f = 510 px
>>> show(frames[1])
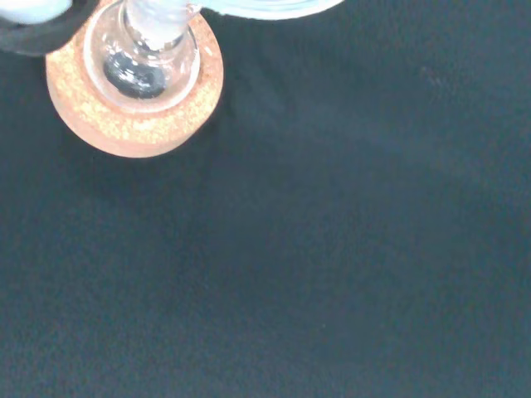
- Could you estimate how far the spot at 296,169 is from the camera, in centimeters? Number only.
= 28.6
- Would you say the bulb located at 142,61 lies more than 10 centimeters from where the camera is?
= yes
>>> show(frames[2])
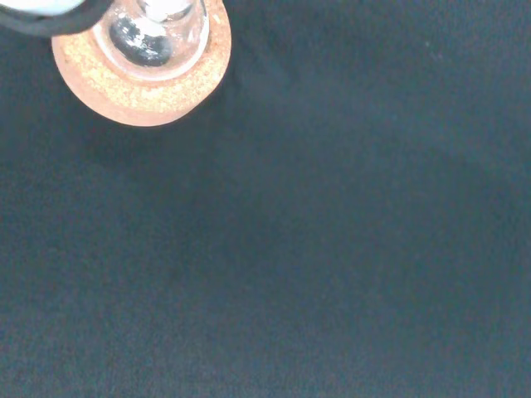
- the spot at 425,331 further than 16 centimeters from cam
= yes
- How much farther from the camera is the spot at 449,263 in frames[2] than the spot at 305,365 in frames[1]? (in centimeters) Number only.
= 5.4
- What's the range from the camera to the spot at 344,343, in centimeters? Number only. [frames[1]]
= 28.4
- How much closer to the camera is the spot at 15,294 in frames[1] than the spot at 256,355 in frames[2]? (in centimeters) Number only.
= 4.3
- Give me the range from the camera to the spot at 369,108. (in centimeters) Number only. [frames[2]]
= 30.9
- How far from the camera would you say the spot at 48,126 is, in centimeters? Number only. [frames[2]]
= 23.4
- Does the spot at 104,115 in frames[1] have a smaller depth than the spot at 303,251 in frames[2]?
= yes
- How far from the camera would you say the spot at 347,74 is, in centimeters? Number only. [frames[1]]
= 30.8
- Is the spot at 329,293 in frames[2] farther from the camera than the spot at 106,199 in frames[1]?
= yes
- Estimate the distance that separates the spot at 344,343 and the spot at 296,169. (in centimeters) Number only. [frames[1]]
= 10.1
